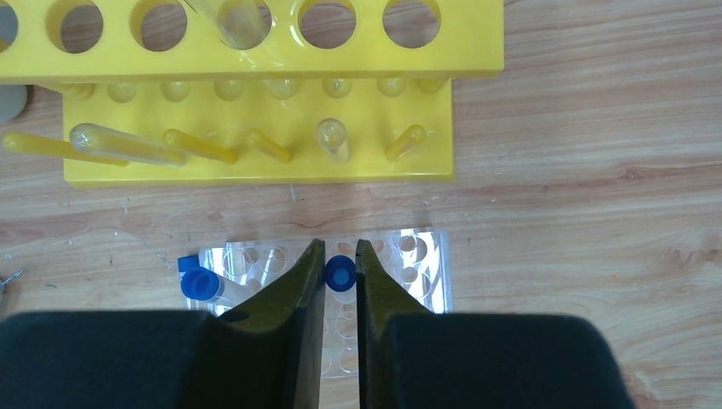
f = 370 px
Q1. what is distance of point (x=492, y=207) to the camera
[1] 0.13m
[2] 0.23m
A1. 2

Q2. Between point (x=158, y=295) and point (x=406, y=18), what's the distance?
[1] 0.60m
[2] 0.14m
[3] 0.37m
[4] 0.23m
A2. 4

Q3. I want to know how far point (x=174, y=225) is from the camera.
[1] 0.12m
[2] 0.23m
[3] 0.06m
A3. 2

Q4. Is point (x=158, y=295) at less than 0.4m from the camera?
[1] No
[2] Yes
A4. 2

